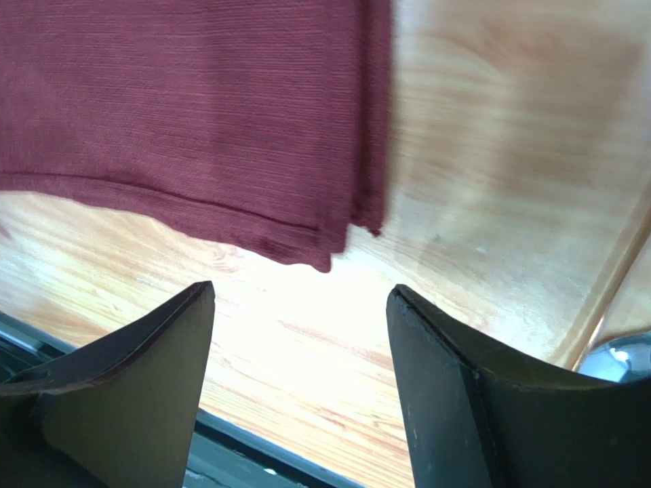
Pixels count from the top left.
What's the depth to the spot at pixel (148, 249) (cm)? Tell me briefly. From the viewpoint of this photo, the spot at pixel (148, 249) is 22.7 centimetres away.
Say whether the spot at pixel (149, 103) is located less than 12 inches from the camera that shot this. yes
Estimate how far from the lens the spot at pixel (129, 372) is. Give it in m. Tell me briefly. The estimated depth of the spot at pixel (129, 372) from the camera is 0.077 metres.
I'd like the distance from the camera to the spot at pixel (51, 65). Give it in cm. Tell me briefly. In camera coordinates, the spot at pixel (51, 65) has a depth of 17.7 centimetres.
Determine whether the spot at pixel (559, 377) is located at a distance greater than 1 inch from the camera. yes
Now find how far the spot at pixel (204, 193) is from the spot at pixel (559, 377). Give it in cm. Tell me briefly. The spot at pixel (559, 377) and the spot at pixel (204, 193) are 14.7 centimetres apart.
